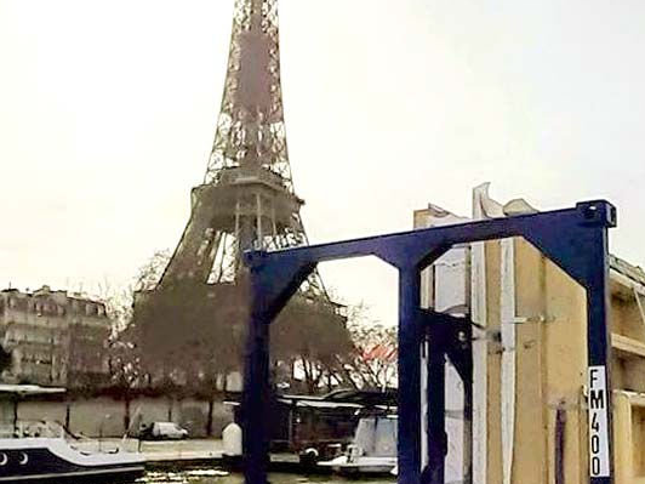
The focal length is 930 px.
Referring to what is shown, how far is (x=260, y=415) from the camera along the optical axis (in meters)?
5.29

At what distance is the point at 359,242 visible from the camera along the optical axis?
16.1ft

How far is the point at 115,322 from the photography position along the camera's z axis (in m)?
61.8

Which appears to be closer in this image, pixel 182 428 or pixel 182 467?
pixel 182 467

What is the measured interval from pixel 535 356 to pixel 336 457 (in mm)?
34186

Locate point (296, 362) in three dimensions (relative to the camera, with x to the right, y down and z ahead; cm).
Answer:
(-132, 704, 5544)

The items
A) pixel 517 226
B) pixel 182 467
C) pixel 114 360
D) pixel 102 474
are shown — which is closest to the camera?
pixel 517 226

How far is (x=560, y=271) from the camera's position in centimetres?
455

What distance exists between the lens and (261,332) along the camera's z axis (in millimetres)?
5352

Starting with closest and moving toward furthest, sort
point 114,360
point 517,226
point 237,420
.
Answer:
1. point 517,226
2. point 237,420
3. point 114,360

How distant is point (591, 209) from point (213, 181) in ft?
158

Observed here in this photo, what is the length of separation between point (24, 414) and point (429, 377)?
56.5 meters

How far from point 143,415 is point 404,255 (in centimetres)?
5675

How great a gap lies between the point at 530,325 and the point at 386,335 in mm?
58379

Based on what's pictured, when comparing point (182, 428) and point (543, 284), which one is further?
point (182, 428)

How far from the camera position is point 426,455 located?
15.5 ft

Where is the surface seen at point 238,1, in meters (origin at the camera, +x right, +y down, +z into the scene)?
(-4.20, -12.84, 52.66)

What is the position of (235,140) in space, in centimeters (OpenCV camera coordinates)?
(-434, -538, 5201)

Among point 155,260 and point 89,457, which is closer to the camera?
point 89,457

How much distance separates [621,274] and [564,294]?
47 centimetres

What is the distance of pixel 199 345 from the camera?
162 ft

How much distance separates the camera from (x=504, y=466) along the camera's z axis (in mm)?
4466

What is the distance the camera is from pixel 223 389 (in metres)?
54.8
